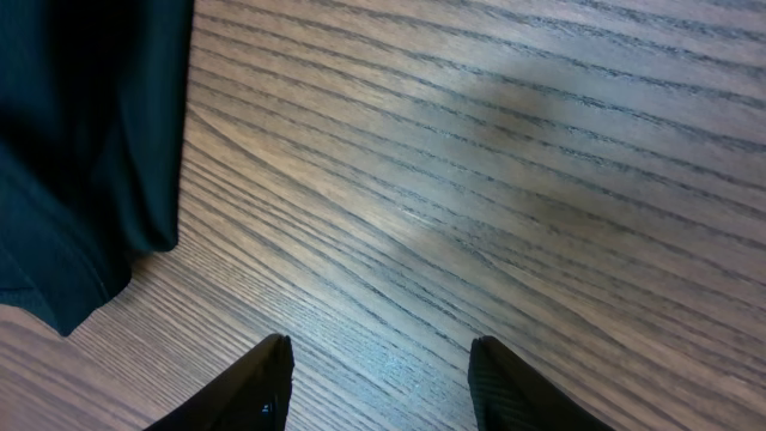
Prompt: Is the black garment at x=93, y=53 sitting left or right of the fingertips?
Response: Left, judging by the image.

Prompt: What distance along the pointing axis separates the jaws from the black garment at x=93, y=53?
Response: Roughly 0.113m ahead of the tips.

